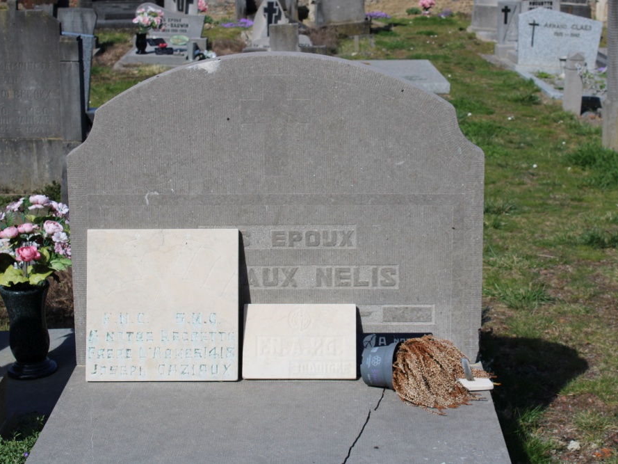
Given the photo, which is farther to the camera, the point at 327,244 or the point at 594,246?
the point at 594,246

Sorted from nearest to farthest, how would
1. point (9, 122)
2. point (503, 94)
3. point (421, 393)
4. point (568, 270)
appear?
point (421, 393)
point (568, 270)
point (9, 122)
point (503, 94)

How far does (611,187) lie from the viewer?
8171mm

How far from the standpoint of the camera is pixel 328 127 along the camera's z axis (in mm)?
3627

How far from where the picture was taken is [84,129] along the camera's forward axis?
8.00m

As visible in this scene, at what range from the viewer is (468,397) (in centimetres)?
347

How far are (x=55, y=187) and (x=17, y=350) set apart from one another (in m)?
4.21

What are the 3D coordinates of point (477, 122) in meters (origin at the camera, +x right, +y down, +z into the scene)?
(2.26, -1.46, 10.96)

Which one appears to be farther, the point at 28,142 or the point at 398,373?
the point at 28,142

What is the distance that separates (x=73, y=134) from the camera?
7.97 metres

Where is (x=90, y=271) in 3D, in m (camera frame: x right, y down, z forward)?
(-0.98, 0.18, 3.66)

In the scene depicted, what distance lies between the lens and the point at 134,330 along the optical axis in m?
3.66

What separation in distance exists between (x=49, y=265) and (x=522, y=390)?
260 cm

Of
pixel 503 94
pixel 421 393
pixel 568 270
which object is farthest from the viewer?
pixel 503 94

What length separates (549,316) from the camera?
5386 millimetres

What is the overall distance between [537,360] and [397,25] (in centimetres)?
1820

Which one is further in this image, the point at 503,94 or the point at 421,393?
the point at 503,94

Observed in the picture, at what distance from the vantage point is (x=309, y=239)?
3727 mm

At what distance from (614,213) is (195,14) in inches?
556

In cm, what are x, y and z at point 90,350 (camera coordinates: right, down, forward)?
(-98, 53, 365)

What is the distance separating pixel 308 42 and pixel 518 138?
578 centimetres

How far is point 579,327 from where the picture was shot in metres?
5.20

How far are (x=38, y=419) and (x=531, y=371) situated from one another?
2.68 m
